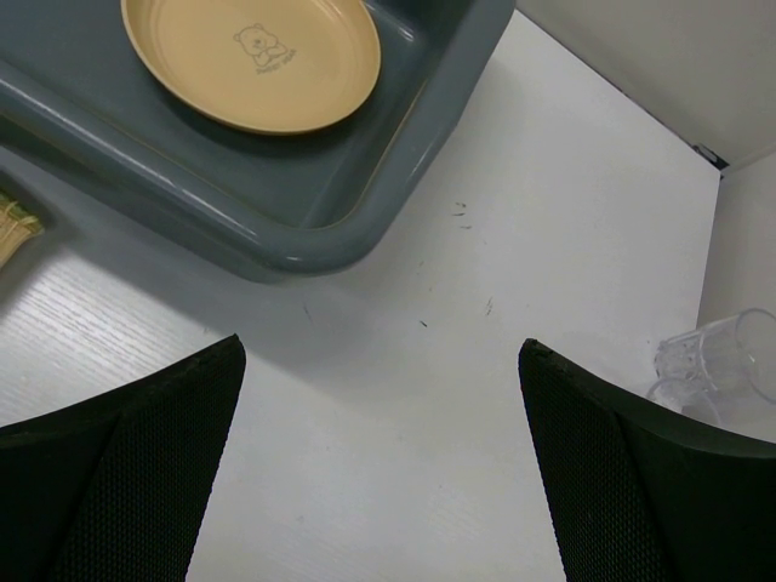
**Question:** Without moving the tray at (308, 190), would the gripper need to be moved left to get in line with it? (yes/no)
**Answer:** yes

**Question:** Vertical direction only, in the image: which way is the bear-printed tan plate at (264, 66) from the tray at (308, 190), up or down?
**Answer:** up

**Question:** Is the bear-printed tan plate at (264, 66) located right or left of the gripper in the camera view?
**Answer:** left

